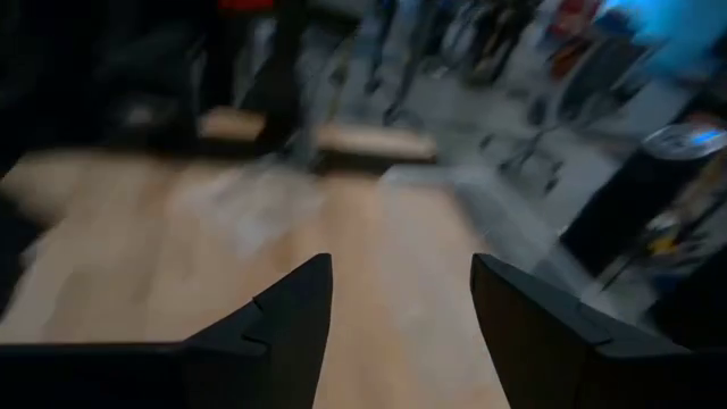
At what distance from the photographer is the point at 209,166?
618 mm

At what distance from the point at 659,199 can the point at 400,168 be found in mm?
631

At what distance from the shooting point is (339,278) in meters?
0.510

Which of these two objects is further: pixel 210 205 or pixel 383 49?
pixel 383 49

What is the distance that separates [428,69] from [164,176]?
4.149 metres

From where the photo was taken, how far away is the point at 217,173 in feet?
1.997

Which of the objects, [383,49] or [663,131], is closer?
[663,131]

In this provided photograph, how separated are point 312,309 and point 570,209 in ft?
9.556

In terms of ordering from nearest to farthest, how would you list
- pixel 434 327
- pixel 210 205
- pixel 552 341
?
pixel 552 341 < pixel 434 327 < pixel 210 205

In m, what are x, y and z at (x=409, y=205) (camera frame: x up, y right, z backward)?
(0.003, 0.082, -0.697)

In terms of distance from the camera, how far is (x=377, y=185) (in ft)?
2.362

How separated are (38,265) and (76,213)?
0.293 feet

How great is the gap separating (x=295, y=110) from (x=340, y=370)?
1.312 ft

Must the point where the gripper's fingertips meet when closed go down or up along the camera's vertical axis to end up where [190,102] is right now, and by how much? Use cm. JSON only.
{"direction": "up", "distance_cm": 8.6}

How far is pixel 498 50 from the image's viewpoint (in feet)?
14.278

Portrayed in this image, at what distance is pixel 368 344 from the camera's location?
17.43 inches

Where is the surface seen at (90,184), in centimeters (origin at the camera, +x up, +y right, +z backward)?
(3.2, -39.0, -51.7)

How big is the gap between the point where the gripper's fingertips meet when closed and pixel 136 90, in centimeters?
20.9

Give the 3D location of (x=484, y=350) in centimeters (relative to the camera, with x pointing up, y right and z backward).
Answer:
(-18.9, 15.6, -48.3)

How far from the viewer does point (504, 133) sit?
3.417m

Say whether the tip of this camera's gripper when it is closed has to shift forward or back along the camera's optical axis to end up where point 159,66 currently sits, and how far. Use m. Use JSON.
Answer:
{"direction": "forward", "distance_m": 0.112}

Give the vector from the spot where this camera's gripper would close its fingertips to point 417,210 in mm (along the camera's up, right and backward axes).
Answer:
(11, 86, -582)

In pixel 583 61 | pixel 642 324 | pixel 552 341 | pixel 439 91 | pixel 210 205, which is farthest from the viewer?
pixel 439 91

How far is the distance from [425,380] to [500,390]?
0.097 metres

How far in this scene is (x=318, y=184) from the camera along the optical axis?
66.5cm

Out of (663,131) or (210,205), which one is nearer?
(210,205)

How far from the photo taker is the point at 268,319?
6.6 cm
